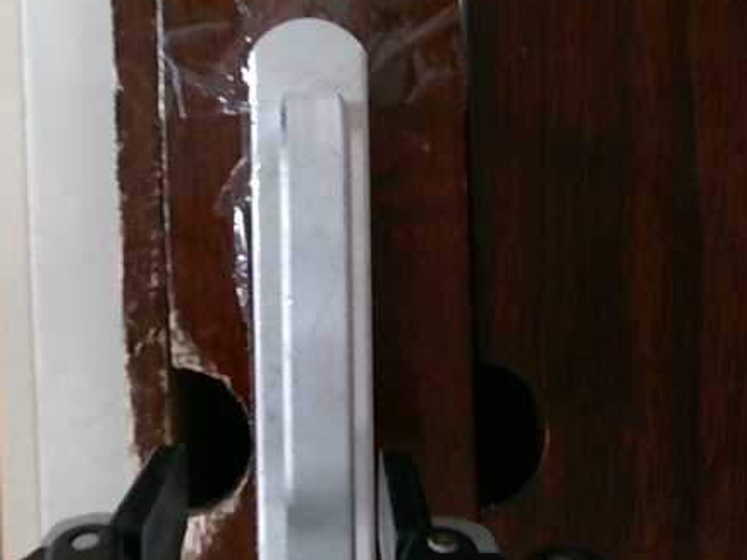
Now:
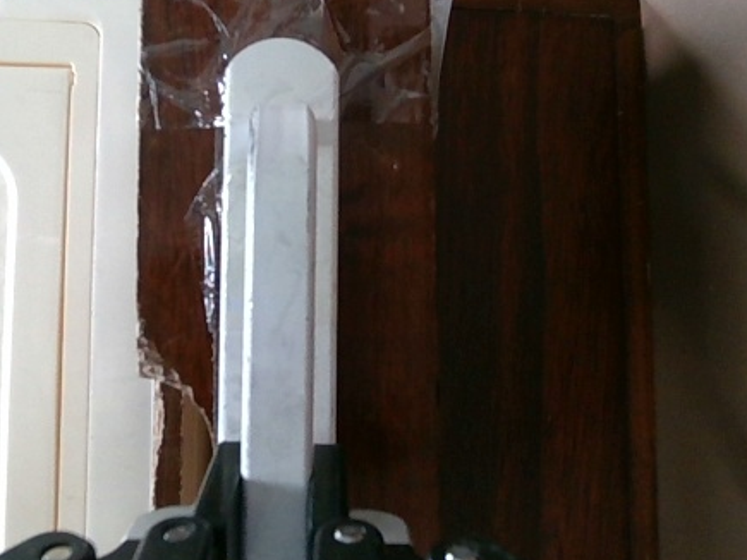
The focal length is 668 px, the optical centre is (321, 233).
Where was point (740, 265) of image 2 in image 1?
out of view
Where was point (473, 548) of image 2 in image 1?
on the gripper
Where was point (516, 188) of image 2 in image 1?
[654, 120]
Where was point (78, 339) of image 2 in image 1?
[17, 366]
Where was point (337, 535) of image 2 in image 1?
on the gripper
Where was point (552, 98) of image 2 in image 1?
out of view
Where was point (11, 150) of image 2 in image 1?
out of view
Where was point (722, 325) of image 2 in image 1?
out of view
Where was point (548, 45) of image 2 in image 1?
out of view
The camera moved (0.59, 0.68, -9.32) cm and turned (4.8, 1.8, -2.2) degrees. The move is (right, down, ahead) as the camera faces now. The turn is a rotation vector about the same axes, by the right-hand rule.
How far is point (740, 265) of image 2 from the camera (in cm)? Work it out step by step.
Match in image 1: out of view, so can't triangulate
Depth by eye ≈ 23.7 cm
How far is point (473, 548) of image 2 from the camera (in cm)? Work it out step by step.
Match in image 1: it moves with the camera, so can't triangulate
Depth by eye ≈ 10.9 cm
